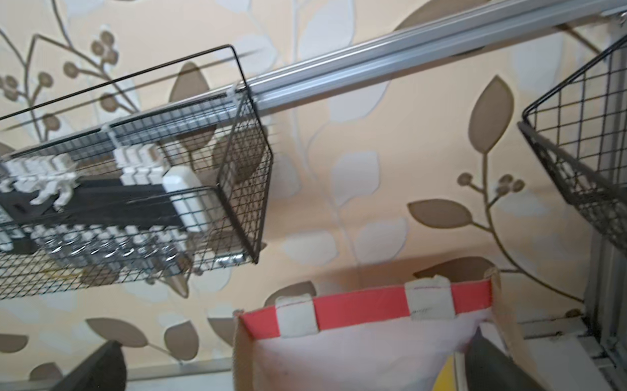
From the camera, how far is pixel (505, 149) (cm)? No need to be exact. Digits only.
40
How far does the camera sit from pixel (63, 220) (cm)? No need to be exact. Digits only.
29
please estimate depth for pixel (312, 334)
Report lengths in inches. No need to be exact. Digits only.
14
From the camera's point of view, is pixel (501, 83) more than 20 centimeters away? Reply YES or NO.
YES.
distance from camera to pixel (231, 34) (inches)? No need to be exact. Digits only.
14
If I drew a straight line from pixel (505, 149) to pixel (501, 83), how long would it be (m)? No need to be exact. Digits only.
0.07
